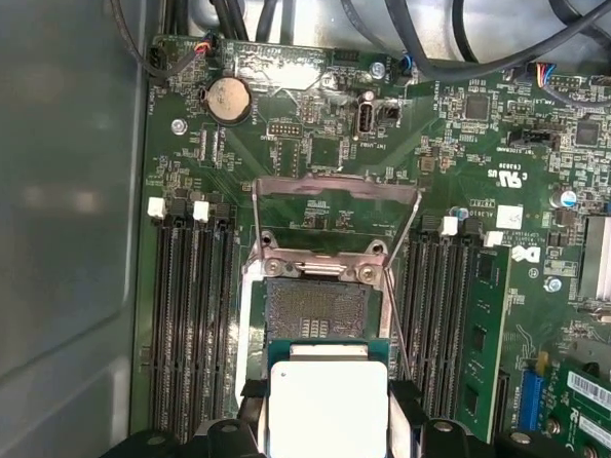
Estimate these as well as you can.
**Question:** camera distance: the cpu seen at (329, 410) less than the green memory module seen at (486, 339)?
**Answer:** Yep.

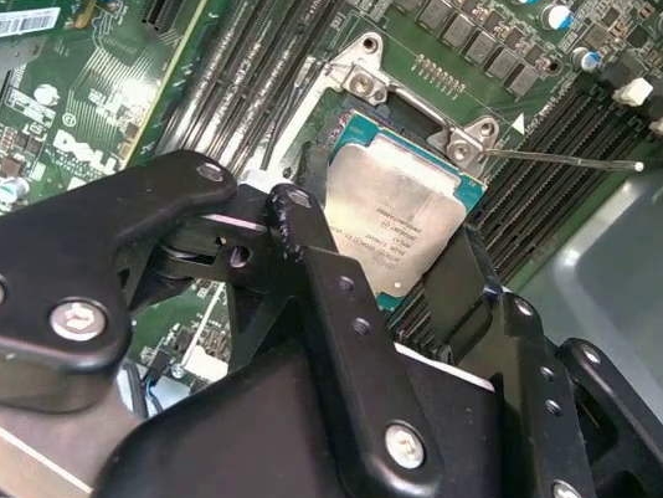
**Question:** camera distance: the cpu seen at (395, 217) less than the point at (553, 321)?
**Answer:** Yep.

